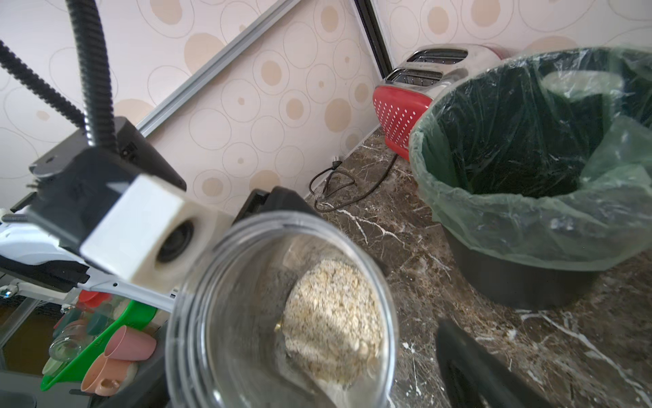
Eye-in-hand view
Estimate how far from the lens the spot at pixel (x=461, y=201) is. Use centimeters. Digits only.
19.7
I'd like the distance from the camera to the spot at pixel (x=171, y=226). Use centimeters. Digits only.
7.7
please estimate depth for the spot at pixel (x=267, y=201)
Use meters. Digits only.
0.155
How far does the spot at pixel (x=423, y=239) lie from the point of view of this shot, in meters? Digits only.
0.467
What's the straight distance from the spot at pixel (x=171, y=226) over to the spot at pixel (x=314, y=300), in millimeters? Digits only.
102
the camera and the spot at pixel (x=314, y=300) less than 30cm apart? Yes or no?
yes
